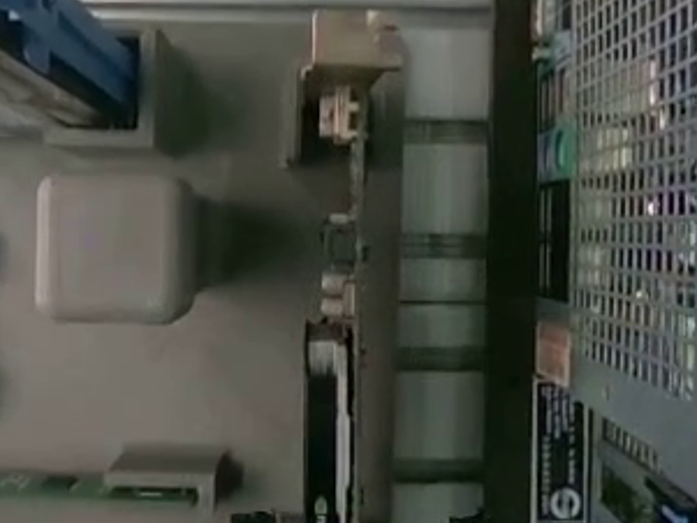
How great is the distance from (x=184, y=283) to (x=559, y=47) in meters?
0.16

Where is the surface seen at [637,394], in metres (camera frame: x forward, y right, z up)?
(0.210, 0.066, -0.030)

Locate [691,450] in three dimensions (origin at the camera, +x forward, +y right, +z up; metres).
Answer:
(0.180, 0.067, -0.037)

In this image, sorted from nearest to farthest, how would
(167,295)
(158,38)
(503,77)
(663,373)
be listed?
(167,295) → (663,373) → (158,38) → (503,77)

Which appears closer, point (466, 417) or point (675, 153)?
point (675, 153)

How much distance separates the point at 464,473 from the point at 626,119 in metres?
0.15

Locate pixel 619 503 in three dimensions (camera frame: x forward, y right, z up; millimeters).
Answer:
(301, 89, -80)

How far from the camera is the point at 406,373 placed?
32.2 cm

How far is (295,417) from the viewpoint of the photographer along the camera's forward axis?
0.32 m

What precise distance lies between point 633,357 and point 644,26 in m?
0.08

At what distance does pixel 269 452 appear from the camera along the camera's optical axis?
0.32m

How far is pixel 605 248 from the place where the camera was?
23.7cm

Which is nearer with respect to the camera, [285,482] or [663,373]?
[663,373]

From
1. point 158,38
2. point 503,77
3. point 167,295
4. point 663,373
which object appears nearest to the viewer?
point 167,295

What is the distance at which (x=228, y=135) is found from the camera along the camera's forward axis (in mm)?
313

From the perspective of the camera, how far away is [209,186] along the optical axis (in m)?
0.31

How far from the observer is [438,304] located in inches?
12.65

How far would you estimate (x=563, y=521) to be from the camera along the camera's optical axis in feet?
1.01

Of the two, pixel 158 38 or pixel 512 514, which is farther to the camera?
pixel 512 514

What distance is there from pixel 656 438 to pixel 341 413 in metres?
0.08

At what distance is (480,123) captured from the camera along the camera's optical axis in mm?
320
